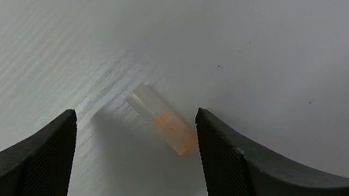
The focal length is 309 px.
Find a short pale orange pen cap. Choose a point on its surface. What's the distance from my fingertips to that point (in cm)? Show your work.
Where the fingertips would meet: at (135, 119), depth ≈ 14.9 cm
Short pale orange pen cap: at (164, 120), depth ≈ 15.7 cm
Ahead = object depth - fingertip depth = 15.7 - 14.9 = 0.8 cm
Right of the fingertips ≈ 1.4 cm
Down from the fingertips ≈ 0.1 cm
Distance = sqrt(ahead^2 + right^2 + down^2) = sqrt(0.8^2 + 1.4^2 + 0.1^2) = 1.6 cm
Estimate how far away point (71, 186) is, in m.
0.164
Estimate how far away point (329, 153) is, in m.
0.140
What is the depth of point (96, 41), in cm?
16.9
